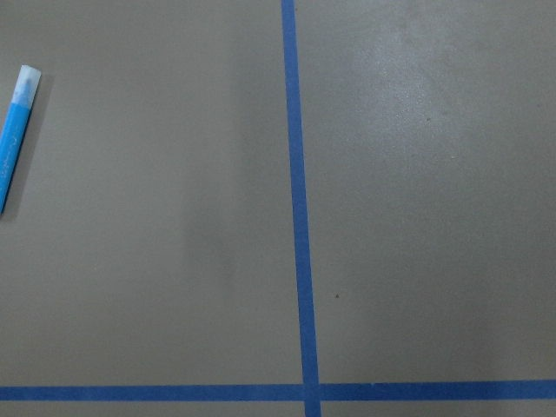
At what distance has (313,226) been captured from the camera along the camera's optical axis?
27.2cm

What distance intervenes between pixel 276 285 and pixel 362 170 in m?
0.097

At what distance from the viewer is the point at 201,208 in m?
0.294

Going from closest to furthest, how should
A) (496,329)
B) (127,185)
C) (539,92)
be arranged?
1. (496,329)
2. (539,92)
3. (127,185)

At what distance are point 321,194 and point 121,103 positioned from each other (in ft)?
0.607

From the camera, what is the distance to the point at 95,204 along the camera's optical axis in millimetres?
317

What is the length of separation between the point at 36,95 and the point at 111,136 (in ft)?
0.303

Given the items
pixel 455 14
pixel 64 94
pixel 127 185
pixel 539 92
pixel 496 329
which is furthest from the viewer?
pixel 64 94

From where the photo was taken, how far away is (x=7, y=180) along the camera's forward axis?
334mm

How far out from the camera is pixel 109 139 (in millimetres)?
326

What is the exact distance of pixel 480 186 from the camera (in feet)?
0.825

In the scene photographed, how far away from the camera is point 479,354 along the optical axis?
233 millimetres

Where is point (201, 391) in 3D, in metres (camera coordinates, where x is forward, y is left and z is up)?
(0.267, 0.051, -0.123)

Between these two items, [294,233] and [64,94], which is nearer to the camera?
[294,233]

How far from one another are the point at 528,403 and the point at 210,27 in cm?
33.7

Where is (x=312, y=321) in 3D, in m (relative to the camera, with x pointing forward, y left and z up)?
(0.259, -0.022, -0.074)

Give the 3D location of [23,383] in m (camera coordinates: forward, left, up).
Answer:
(0.300, 0.192, -0.133)

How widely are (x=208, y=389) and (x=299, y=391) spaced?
62 millimetres

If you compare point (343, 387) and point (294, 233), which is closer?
point (343, 387)

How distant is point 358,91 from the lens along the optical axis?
0.930 feet

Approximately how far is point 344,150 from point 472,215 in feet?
0.299

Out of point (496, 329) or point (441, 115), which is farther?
point (441, 115)

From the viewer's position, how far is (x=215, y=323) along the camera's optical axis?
0.901ft
